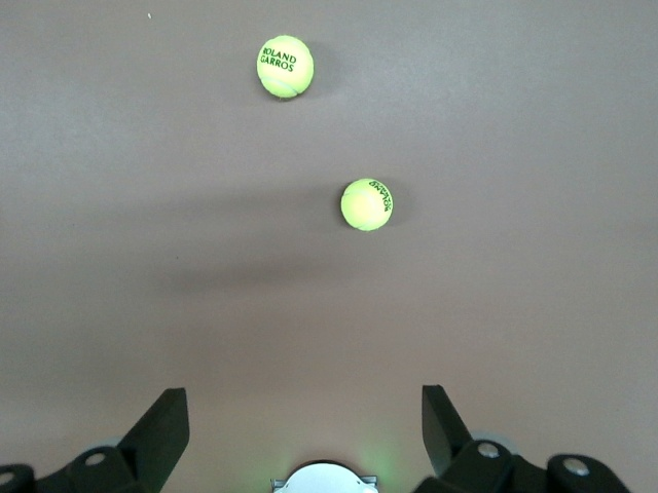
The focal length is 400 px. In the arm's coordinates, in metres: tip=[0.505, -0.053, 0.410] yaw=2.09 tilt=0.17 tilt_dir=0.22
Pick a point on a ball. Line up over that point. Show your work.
Ball: at (284, 66)
Where the gripper would land: (334, 210)
Error right in the image ≈ -0.055 m
Error up in the image ≈ 0.180 m
Image right, in the arm's axes = (cos(yaw), sin(yaw)) = (cos(2.09), sin(2.09)) = (-0.496, 0.868)
Image up, in the arm's axes = (-sin(yaw), cos(yaw)) = (-0.868, -0.496)
Move = error right × image right + error up × image up = -0.055 × (-0.496, 0.868) + 0.180 × (-0.868, -0.496) = (-0.129, -0.137) m
New position = tip + move = (0.505, -0.053) + (-0.129, -0.137) = (0.376, -0.190) m
Length of the move = √((-0.129)² + (-0.137)²) = 0.188 m
Lined up to begin with (within 0.02 m)? 0.188 ≥ 0.02, so no
